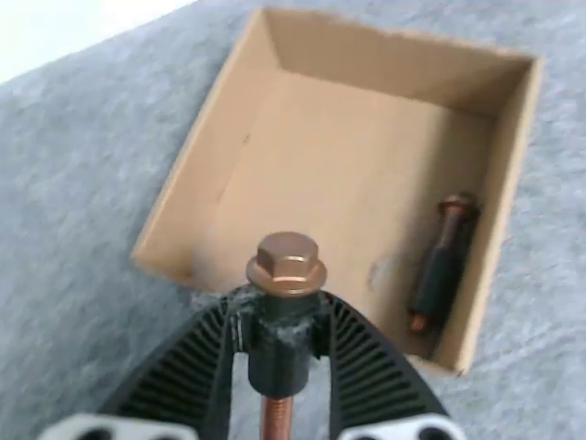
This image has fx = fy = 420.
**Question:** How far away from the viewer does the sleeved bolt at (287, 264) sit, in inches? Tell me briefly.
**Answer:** The estimated depth of the sleeved bolt at (287, 264) from the camera is 4.0 in.

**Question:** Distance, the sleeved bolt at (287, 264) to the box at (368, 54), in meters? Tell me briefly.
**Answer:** Straight-line distance, the sleeved bolt at (287, 264) to the box at (368, 54): 0.177 m.

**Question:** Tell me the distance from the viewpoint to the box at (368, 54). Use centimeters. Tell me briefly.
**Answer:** In camera coordinates, the box at (368, 54) has a depth of 23.7 cm.

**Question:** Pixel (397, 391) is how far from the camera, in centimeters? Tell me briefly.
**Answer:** The distance from the camera to pixel (397, 391) is 8.6 cm.

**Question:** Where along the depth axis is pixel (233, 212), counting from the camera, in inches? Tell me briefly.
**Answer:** The camera sees pixel (233, 212) at a depth of 10.0 in.

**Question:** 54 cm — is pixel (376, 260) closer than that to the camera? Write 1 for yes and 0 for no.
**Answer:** 1

